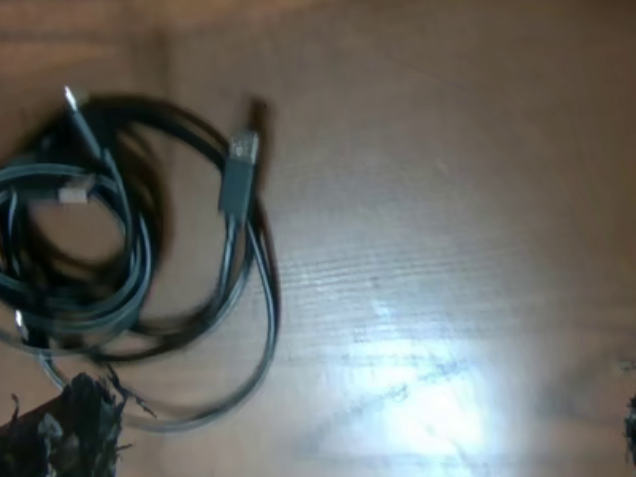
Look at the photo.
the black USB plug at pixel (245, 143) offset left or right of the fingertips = 5.0 cm to the left
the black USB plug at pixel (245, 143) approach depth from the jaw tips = 14.2 cm
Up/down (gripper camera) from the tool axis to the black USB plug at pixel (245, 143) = Up
